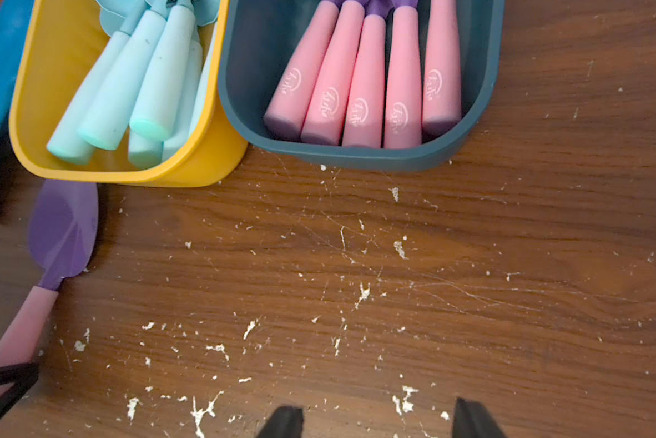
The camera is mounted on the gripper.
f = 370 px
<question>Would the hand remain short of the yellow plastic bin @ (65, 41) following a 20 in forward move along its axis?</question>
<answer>nope</answer>
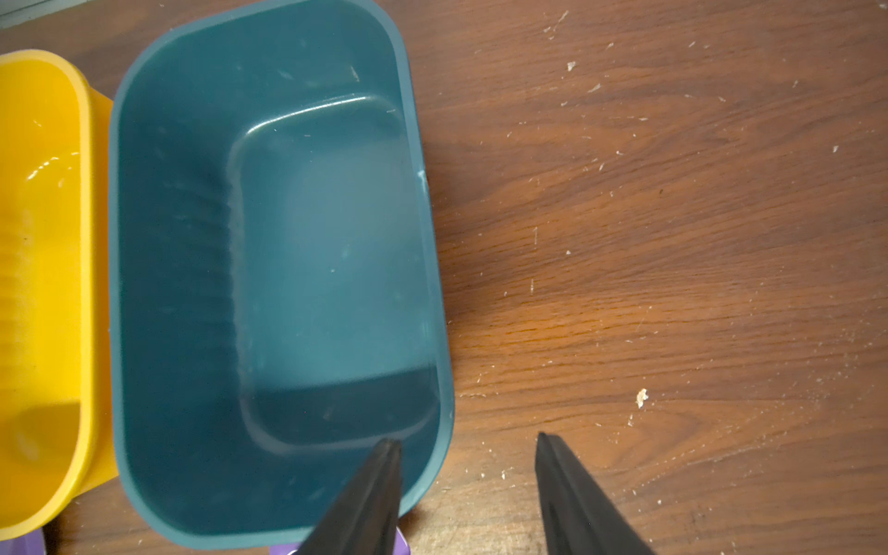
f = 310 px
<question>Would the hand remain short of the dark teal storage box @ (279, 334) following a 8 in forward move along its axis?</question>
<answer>nope</answer>
